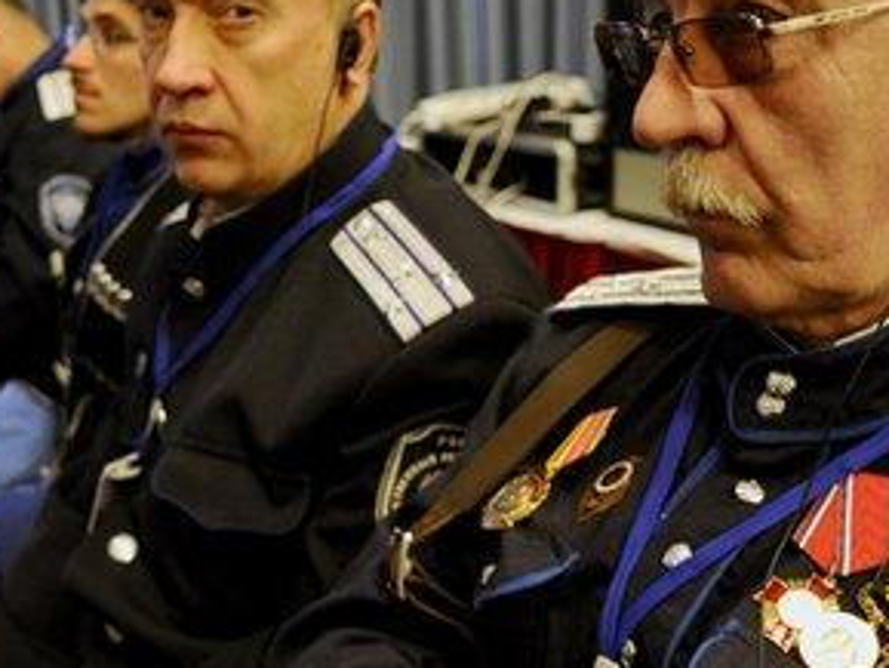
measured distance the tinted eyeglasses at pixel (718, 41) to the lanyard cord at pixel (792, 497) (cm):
18
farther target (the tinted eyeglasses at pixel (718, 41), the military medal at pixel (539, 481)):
military medal
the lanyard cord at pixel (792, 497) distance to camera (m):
0.50
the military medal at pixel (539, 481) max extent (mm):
83
